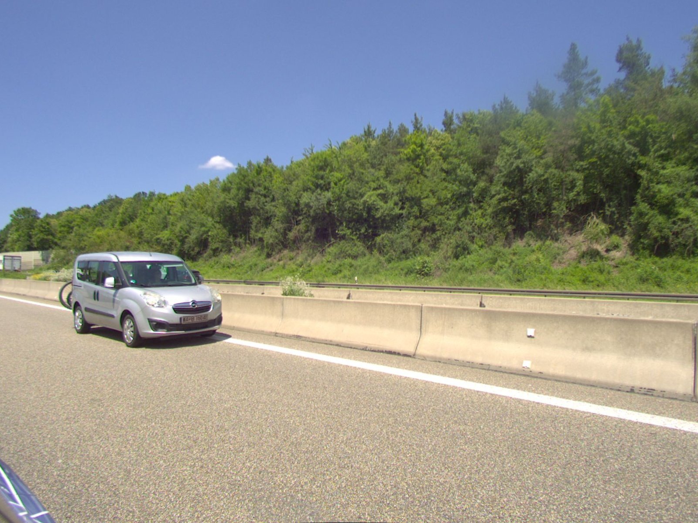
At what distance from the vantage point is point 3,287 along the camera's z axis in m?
27.5

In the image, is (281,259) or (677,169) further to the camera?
(281,259)

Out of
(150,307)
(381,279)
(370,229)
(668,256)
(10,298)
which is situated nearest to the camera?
(150,307)

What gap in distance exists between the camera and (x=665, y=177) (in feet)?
93.9

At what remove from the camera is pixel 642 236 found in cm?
2992

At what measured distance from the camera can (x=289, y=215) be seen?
55.3 meters

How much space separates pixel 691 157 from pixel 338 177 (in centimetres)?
3202

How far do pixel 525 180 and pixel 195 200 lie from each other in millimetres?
53001

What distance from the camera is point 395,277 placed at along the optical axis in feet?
126

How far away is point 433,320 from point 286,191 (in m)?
48.6

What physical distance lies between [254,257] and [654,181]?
4403cm

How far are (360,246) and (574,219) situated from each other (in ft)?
66.8

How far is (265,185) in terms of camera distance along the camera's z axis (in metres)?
58.5

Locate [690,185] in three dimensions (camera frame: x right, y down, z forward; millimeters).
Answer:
(21229, -4596, 27022)

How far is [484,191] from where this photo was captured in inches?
1519

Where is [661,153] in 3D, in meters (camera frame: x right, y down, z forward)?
(20.80, -7.03, 28.96)

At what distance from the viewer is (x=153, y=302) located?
8.31 m

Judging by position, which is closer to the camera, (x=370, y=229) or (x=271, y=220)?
(x=370, y=229)

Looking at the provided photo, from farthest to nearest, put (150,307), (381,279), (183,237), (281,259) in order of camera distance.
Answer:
1. (183,237)
2. (281,259)
3. (381,279)
4. (150,307)

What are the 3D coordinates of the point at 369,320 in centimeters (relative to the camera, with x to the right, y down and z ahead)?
(36, 102, 771)

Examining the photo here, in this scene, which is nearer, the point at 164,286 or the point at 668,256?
the point at 164,286

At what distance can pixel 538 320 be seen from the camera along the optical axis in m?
5.84

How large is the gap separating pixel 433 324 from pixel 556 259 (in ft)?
93.9
